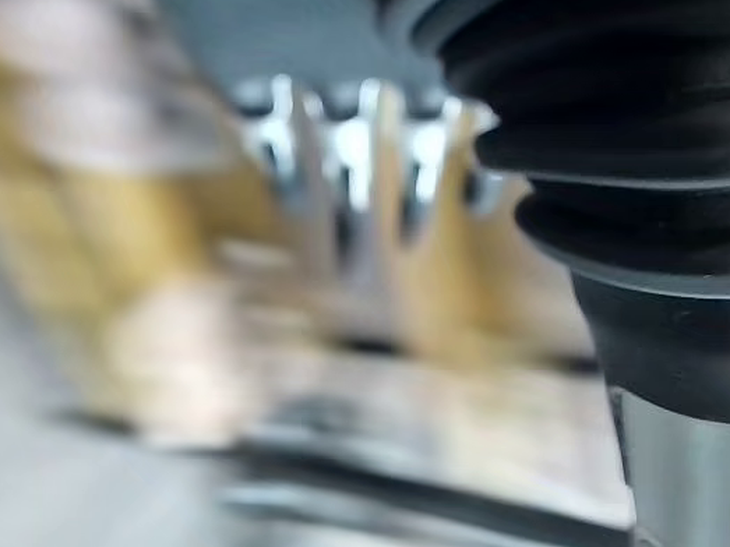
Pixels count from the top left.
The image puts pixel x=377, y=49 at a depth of 9.3 centimetres.
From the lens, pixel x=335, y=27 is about 8.9 centimetres away.
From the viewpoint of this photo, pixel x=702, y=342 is 7.0 centimetres away.
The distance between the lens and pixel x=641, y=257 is 6.4 centimetres.
